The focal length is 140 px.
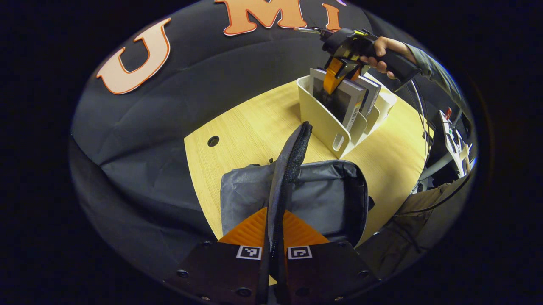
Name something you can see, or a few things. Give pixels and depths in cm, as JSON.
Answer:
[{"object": "schoolbag", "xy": [297, 199], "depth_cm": 35.3}]

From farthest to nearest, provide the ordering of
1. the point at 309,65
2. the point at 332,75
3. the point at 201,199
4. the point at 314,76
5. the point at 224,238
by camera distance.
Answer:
the point at 309,65, the point at 201,199, the point at 314,76, the point at 332,75, the point at 224,238

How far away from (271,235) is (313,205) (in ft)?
0.95

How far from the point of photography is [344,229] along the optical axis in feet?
0.92

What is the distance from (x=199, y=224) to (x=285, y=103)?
840 mm

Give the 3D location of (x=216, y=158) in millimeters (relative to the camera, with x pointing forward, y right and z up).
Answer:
(486, -204, -15)

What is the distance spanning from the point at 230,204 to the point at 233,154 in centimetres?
21.1

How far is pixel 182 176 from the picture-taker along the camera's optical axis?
606 mm

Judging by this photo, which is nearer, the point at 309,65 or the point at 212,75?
the point at 212,75

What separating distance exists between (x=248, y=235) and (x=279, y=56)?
0.71 m

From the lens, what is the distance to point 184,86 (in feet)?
1.23

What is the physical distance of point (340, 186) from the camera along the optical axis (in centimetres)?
34.6

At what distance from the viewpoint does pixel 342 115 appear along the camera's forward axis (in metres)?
0.30

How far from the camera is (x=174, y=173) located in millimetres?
594

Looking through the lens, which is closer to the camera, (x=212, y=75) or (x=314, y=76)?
(x=314, y=76)

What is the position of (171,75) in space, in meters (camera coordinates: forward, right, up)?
(0.302, -0.353, 0.325)

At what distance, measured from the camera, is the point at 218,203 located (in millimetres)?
392

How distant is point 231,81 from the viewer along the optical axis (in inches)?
18.91
